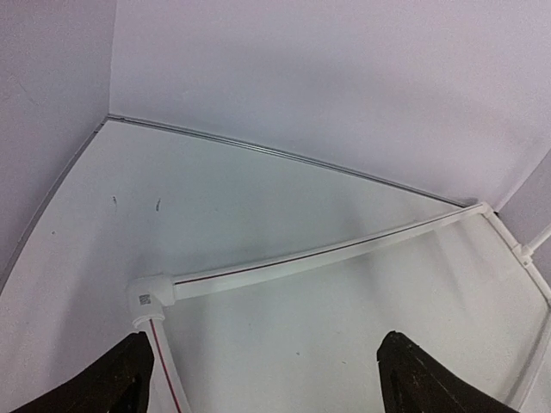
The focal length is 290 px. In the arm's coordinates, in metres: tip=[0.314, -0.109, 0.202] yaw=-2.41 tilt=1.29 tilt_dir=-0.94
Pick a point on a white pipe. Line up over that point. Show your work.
White pipe: pixel (228, 279)
Spot straight below the gripper: (197, 407)
Error right in the picture ≈ 0.019 m
Error up in the picture ≈ 0.151 m
Picture right, in the arm's axes = (cos(yaw), sin(yaw)) = (cos(-2.41), sin(-2.41)) = (-0.744, -0.668)
Picture up, in the arm's axes = (-sin(yaw), cos(yaw)) = (0.668, -0.744)
Move = error right × picture right + error up × picture up = 0.019 × (-0.744, -0.668) + 0.151 × (0.668, -0.744) = (0.087, -0.125) m
New position = tip + move = (0.314, -0.109) + (0.087, -0.125) = (0.401, -0.234) m
Distance to move = √(0.087² + (-0.125)²) = 0.152 m
Already lined up (within 0.02 m)? 0.152 ≥ 0.02, so no
